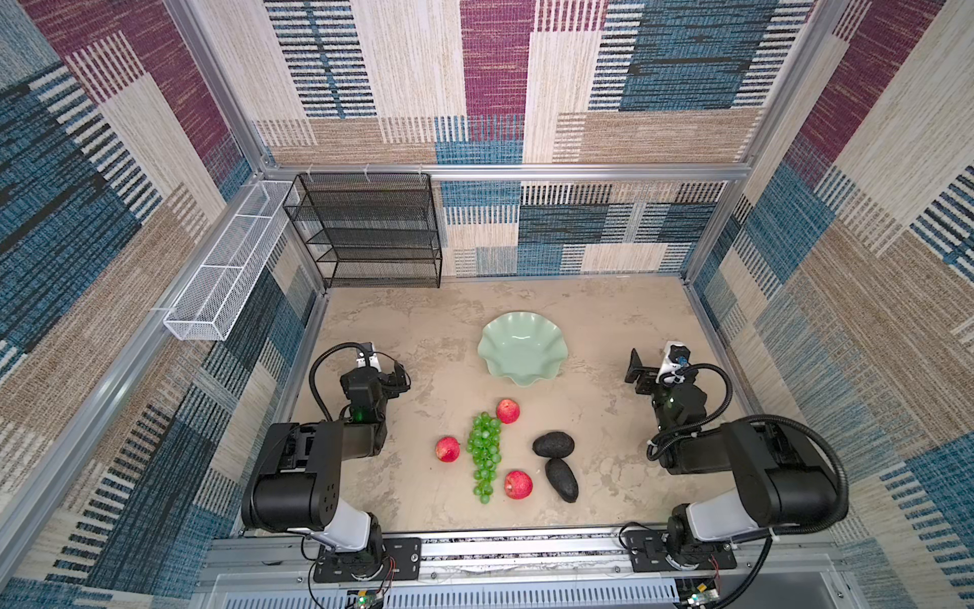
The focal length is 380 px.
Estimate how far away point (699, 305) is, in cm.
122.2
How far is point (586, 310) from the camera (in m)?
1.162
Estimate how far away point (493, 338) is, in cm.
104.9
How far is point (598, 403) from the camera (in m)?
0.964
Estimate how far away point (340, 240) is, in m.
1.136
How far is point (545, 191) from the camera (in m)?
1.044
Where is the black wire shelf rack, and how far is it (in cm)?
(361, 230), 112.9 cm
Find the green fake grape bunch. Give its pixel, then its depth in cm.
(484, 442), 85.1 cm
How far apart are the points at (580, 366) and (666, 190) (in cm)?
53.3
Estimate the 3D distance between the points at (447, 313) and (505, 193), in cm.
38.4
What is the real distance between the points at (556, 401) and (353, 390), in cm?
49.2
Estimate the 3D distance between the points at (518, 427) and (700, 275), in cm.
78.0
